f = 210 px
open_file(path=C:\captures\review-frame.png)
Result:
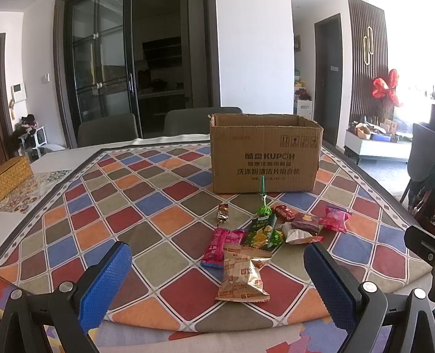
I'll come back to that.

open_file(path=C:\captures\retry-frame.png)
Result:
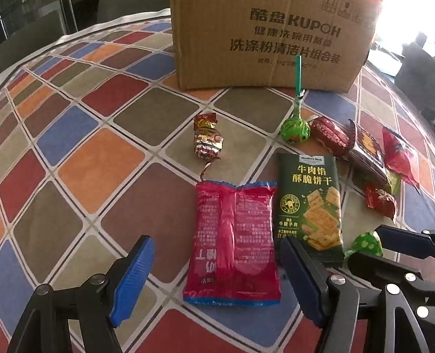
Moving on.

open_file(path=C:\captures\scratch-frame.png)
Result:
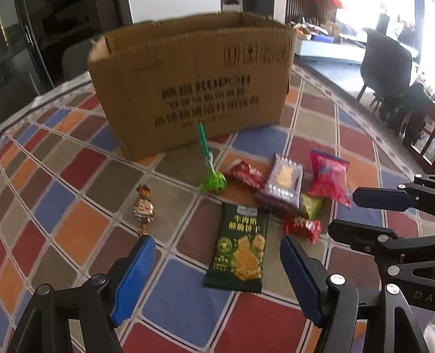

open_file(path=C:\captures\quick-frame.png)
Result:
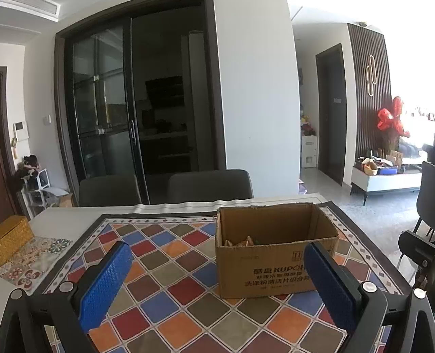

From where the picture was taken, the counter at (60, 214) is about 822 mm away.
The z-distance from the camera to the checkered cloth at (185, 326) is 320 mm.
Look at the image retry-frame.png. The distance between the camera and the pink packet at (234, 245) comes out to 113 mm.
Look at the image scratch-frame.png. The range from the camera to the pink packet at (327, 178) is 207 mm.
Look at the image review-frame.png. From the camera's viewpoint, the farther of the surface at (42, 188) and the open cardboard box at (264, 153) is the surface at (42, 188).
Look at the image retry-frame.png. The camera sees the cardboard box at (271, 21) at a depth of 146 mm.
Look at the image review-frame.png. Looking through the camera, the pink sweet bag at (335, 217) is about 314 mm away.
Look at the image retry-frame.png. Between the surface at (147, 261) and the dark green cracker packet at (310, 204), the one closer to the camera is the surface at (147, 261).
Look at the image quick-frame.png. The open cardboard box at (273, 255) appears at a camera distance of 333 mm.
